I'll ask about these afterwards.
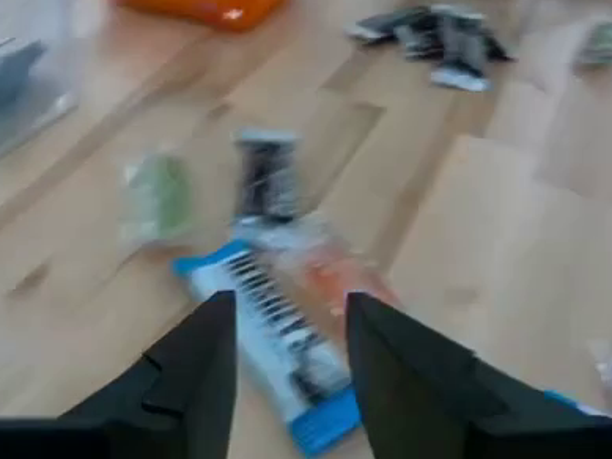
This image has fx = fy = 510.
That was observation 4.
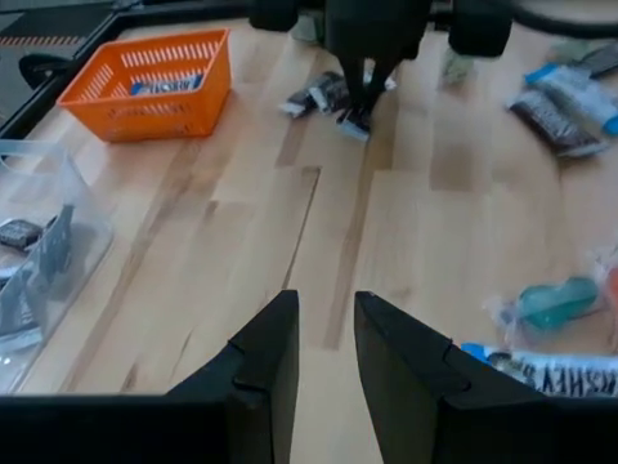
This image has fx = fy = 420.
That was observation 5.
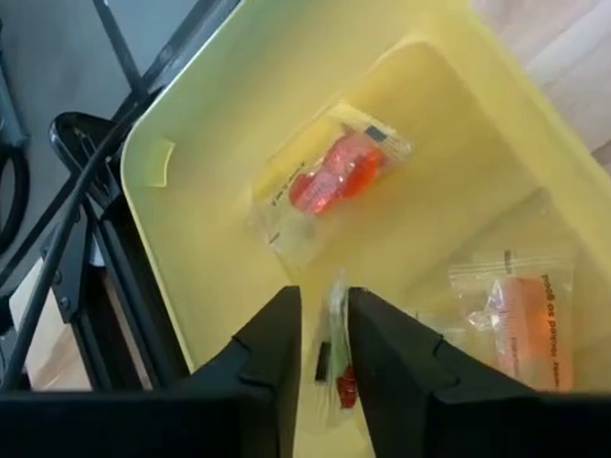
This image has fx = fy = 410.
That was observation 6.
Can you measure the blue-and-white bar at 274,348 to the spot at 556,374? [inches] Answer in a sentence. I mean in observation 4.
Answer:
The estimated distance from the spot at 556,374 to the blue-and-white bar at 274,348 is 4.1 in.
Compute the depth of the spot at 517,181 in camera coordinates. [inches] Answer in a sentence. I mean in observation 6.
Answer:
The estimated depth of the spot at 517,181 from the camera is 5.7 in.
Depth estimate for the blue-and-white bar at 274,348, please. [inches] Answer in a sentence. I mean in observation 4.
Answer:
The camera is separated from the blue-and-white bar at 274,348 by 7.1 in.
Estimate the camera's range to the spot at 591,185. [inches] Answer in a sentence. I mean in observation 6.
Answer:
The estimated depth of the spot at 591,185 from the camera is 5.2 in.
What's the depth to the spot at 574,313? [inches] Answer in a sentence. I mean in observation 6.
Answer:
The distance from the camera to the spot at 574,313 is 5.3 in.
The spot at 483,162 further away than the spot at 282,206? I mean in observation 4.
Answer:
Yes
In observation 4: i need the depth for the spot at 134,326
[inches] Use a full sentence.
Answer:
The camera's distance to the spot at 134,326 comes out to 7.6 in.
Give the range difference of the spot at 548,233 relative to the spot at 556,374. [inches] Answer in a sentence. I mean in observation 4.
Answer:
The camera's distance to the spot at 548,233 is greater than its distance to the spot at 556,374 by 2.0 in.
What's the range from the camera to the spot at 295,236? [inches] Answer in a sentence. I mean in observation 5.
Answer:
The camera sees the spot at 295,236 at a depth of 12.2 in.
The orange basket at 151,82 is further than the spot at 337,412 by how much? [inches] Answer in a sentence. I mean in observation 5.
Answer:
The distance from the camera to the orange basket at 151,82 exceeds that to the spot at 337,412 by 9.2 in.
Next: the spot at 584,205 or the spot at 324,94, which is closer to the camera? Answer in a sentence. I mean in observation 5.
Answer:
When the spot at 584,205 and the spot at 324,94 are compared by distance to the camera, the closer is the spot at 584,205.
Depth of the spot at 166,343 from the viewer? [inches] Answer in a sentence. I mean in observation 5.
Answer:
The spot at 166,343 has a depth from the camera of 10.6 in.
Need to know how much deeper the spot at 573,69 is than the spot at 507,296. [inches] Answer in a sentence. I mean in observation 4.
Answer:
Subtracting the depth of the spot at 507,296 from that of the spot at 573,69 gives 5.3 in.
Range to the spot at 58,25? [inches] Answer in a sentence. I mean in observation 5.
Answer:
The estimated depth of the spot at 58,25 from the camera is 119.2 in.
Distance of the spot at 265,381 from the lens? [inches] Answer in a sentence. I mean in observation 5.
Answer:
The camera is separated from the spot at 265,381 by 2.4 in.
